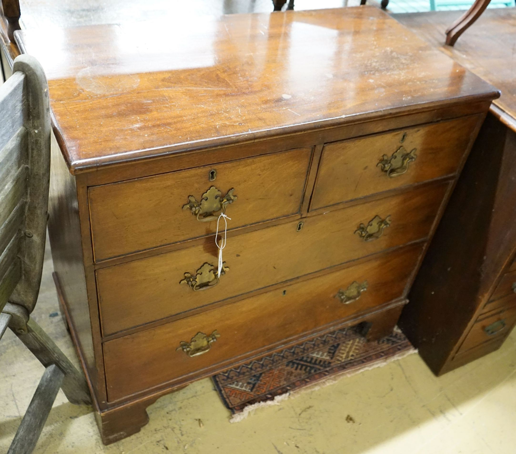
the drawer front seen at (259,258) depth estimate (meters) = 1.7
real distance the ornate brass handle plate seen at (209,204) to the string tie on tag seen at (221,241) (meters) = 0.1
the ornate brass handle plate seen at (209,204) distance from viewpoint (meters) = 1.5
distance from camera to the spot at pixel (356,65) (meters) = 1.7
